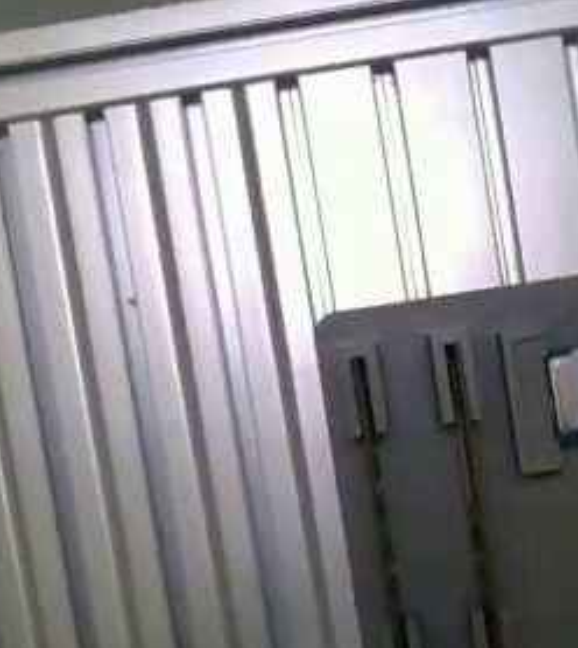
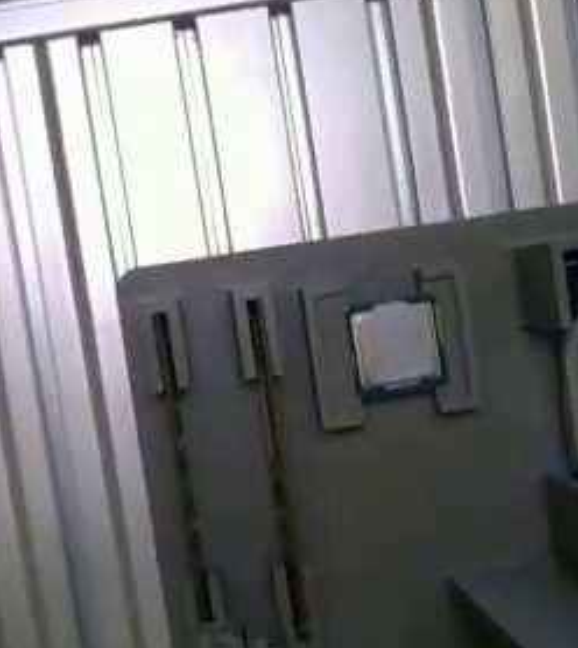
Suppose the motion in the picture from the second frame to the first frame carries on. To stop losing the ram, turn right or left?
Right.

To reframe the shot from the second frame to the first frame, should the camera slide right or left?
Left.

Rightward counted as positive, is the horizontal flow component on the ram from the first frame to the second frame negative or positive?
Negative.

